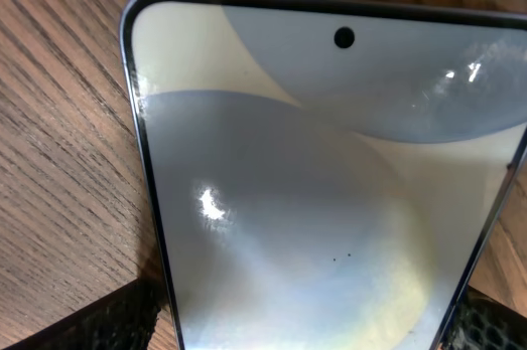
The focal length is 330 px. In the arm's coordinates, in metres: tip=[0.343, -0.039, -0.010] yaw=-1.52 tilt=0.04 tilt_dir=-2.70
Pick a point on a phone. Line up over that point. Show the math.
Phone: at (338, 117)
Where the gripper would land: (299, 297)
Offset right in the picture: about 0.007 m
Offset up in the picture: about 0.056 m
Picture right, in the arm's axes = (cos(yaw), sin(yaw)) = (cos(-1.52), sin(-1.52)) = (0.051, -0.999)
Picture up, in the arm's axes = (-sin(yaw), cos(yaw)) = (0.999, 0.051)
Move = offset right * picture right + offset up * picture up = 0.007 * (0.051, -0.999) + 0.056 * (0.999, 0.051) = (0.056, -0.004) m
New position = tip + move = (0.343, -0.039) + (0.056, -0.004) = (0.399, -0.043) m
Length of the move = sqrt(0.056^2 + (-0.004)^2) = 0.056 m
Lined up already (within 0.02 m)? 0.056 >= 0.02, so no
